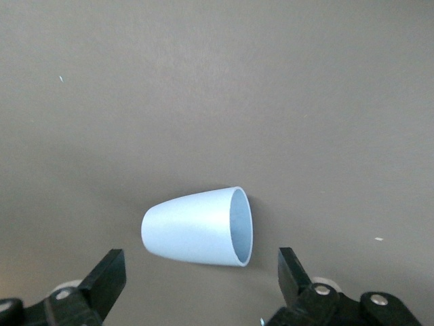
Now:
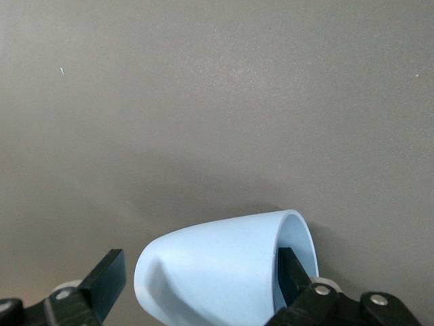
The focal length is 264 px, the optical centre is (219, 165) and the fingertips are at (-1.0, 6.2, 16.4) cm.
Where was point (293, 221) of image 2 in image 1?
[239, 194]
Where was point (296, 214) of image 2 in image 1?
[240, 189]
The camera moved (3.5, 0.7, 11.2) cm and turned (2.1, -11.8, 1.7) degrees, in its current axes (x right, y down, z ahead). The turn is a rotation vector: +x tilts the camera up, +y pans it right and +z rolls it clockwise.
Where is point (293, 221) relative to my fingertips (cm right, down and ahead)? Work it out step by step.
In image 1: (239, 194)
Lens distortion: small, but the shift is too small to rely on once the turn is undone
Depth by eye: about 16.1 cm
Right of the camera = (x - centre x) * depth / focal length = (293 - 219) * 16.1 / 264 = 4.5 cm
Down from the camera = (y - centre y) * depth / focal length = (221 - 165) * 16.1 / 264 = 3.4 cm
From the fingertips = (right, down, depth) - fingertips = (4.5, 3.4, 16.1) - (-1.0, 6.2, 16.4) = (5.5, -2.8, -0.3) cm
Between the fingers? no
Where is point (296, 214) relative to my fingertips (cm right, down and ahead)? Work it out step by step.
In image 1: (240, 189)
Lens distortion: small, but the shift is too small to rely on once the turn is undone
Depth by eye: about 15.5 cm
Right of the camera = (x - centre x) * depth / focal length = (296 - 219) * 15.5 / 264 = 4.5 cm
Down from the camera = (y - centre y) * depth / focal length = (214 - 165) * 15.5 / 264 = 2.9 cm
From the fingertips = (right, down, depth) - fingertips = (4.5, 2.9, 15.5) - (-1.0, 6.2, 16.4) = (5.5, -3.3, -0.9) cm
Between the fingers? no
